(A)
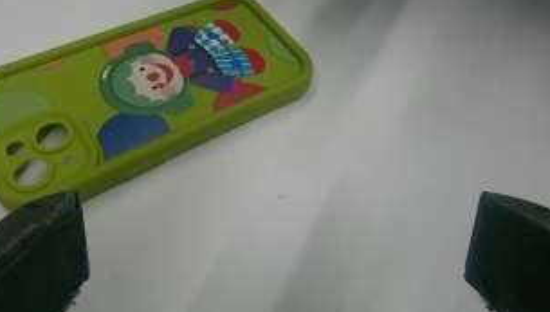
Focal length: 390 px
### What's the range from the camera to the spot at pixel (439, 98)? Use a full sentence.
In camera coordinates, the spot at pixel (439, 98) has a depth of 21.4 cm.

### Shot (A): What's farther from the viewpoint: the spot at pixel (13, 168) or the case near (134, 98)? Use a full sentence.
Between the case near (134, 98) and the spot at pixel (13, 168), the one that lies farther from the camera is the case near (134, 98).

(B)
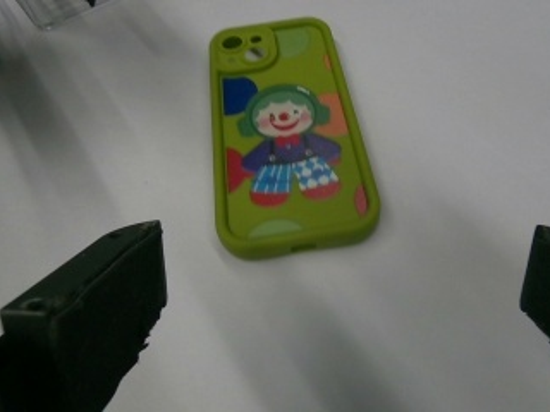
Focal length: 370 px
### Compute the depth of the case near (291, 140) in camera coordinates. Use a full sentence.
In camera coordinates, the case near (291, 140) has a depth of 19.0 cm.

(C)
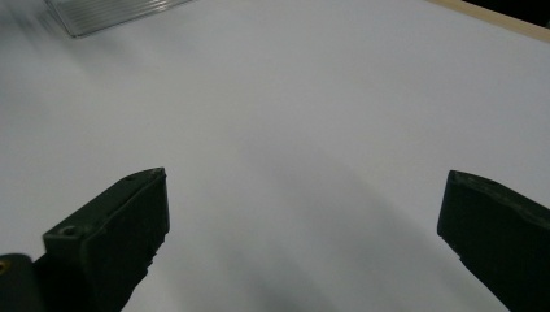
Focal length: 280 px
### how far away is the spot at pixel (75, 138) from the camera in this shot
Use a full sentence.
The depth of the spot at pixel (75, 138) is 20.8 cm.

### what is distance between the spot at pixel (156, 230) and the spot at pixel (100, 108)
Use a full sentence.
The Euclidean distance from the spot at pixel (156, 230) to the spot at pixel (100, 108) measures 19.2 cm.

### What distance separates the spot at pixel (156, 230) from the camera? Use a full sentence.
From the lens, the spot at pixel (156, 230) is about 8.2 cm away.

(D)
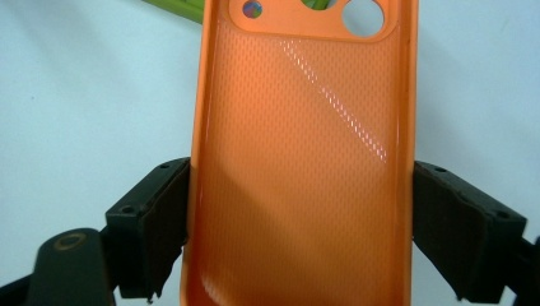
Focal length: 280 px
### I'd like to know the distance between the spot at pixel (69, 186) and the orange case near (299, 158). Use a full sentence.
In the real scene, the spot at pixel (69, 186) and the orange case near (299, 158) are separated by 16.3 cm, point to point.

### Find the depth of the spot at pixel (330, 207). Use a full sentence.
The distance between the lens and the spot at pixel (330, 207) is 8.6 cm.

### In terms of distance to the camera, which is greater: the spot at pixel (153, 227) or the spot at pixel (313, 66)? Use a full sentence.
Comparing the spot at pixel (313, 66) and the spot at pixel (153, 227), the more distant object is the spot at pixel (313, 66).

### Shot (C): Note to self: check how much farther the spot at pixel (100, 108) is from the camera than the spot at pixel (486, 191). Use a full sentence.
Along the optical axis, the spot at pixel (100, 108) is offset behind the spot at pixel (486, 191) by 15.4 cm.

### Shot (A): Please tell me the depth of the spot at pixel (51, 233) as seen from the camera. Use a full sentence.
The camera sees the spot at pixel (51, 233) at a depth of 7.0 cm.

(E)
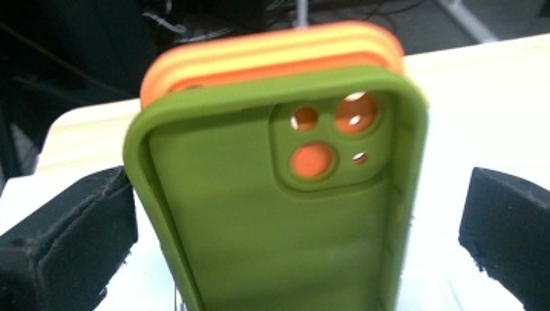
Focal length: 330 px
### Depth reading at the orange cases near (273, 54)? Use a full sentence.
The camera is separated from the orange cases near (273, 54) by 8.3 cm.

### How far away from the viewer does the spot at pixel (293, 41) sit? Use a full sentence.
The range from the camera to the spot at pixel (293, 41) is 8.4 cm.

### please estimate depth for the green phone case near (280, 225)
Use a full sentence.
From the viewpoint of this photo, the green phone case near (280, 225) is 10.4 cm away.

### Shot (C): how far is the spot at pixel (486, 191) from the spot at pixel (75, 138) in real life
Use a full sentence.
The actual distance between the spot at pixel (75, 138) and the spot at pixel (486, 191) is close to 24.5 cm.

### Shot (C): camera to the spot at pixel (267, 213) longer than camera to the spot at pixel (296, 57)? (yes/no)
no

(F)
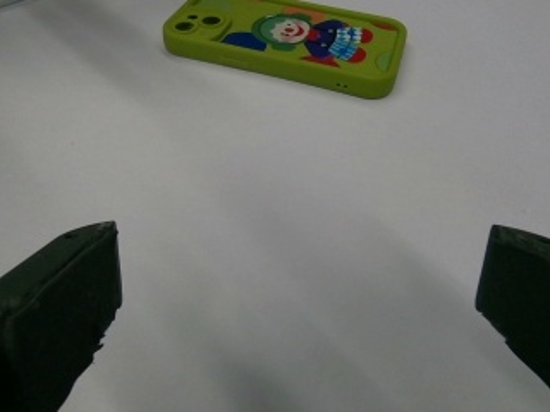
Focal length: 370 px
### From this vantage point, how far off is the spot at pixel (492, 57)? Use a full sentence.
By my estimate, the spot at pixel (492, 57) is 24.8 cm from the camera.

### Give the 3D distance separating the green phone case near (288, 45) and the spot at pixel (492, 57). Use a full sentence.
The actual distance between the green phone case near (288, 45) and the spot at pixel (492, 57) is close to 13.5 cm.

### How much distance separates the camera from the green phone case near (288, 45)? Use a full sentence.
The green phone case near (288, 45) sits 23.2 cm from the camera.

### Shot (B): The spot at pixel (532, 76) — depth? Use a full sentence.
The z-distance from the camera to the spot at pixel (532, 76) is 20.4 cm.

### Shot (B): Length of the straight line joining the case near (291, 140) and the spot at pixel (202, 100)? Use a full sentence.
The segment joining the case near (291, 140) and the spot at pixel (202, 100) has a length of 6.9 cm.

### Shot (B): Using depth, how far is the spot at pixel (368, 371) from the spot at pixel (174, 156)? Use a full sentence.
The 3D distance between the spot at pixel (368, 371) and the spot at pixel (174, 156) comes to 14.4 cm.

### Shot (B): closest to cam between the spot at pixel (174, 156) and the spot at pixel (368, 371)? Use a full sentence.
For the spot at pixel (174, 156) versus the spot at pixel (368, 371), closer to the camera is the spot at pixel (368, 371).

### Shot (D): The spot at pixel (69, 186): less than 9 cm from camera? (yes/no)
no

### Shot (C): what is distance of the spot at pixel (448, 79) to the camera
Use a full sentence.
The distance from the camera to the spot at pixel (448, 79) comes out to 25.3 cm.

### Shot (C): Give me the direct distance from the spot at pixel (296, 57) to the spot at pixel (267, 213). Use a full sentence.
distance from the spot at pixel (296, 57) to the spot at pixel (267, 213) is roughly 16.9 cm

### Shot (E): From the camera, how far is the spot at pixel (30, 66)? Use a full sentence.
Looking through the camera, the spot at pixel (30, 66) is about 97.4 cm away.

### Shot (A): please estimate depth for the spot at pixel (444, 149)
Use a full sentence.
The estimated depth of the spot at pixel (444, 149) from the camera is 19.5 cm.

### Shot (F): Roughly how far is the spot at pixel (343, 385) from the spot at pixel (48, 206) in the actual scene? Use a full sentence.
The vector from the spot at pixel (343, 385) to the spot at pixel (48, 206) has a length of 14.8 cm.

